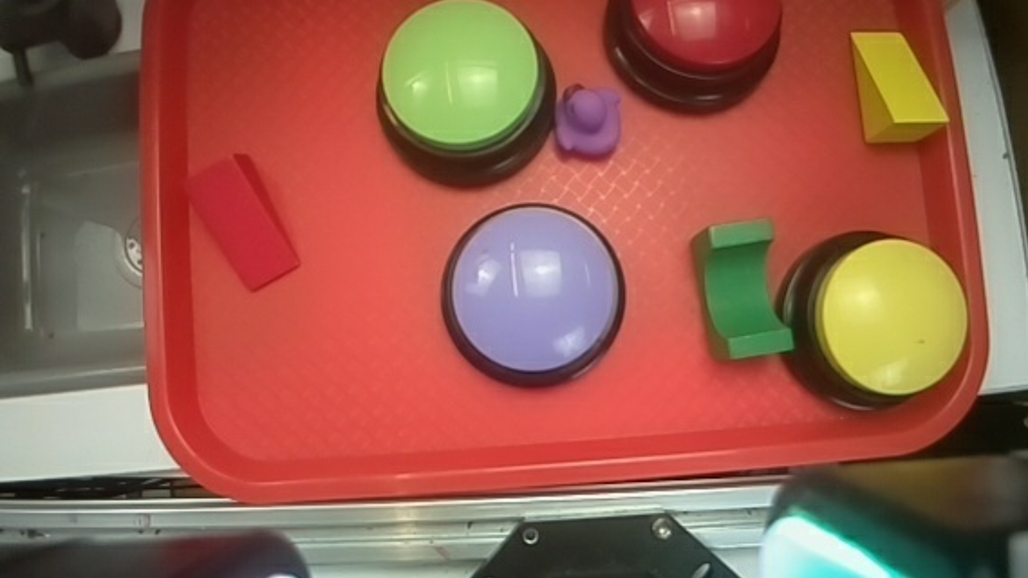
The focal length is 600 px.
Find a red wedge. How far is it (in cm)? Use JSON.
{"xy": [242, 221], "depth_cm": 29.9}
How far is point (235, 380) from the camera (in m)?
0.303
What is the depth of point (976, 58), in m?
0.328
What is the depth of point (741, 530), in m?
0.296
